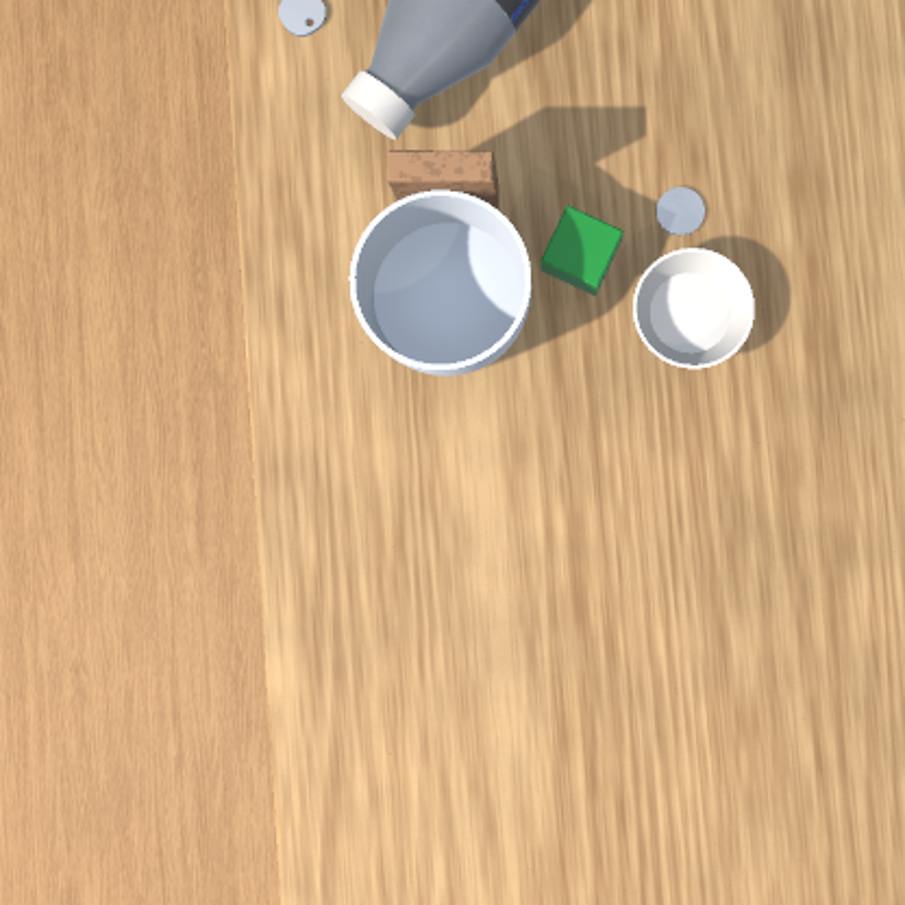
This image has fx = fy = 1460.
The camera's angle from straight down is 5°.
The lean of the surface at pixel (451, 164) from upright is 89°.
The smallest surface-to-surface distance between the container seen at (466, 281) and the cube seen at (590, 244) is 5 millimeters.
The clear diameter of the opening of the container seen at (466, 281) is 70 millimeters.
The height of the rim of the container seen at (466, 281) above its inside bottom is 47 millimeters.
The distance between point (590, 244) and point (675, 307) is 51 millimeters.
